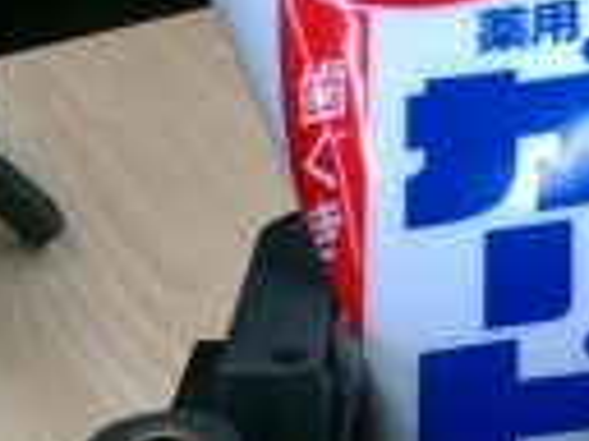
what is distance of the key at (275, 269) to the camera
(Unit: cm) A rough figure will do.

key not visible

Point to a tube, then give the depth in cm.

(508, 213), 8 centimeters

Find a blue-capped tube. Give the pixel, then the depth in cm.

no blue-capped tube visible

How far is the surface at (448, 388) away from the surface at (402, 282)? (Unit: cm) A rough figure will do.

1

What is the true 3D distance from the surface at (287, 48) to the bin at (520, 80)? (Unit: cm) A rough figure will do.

no bin in view

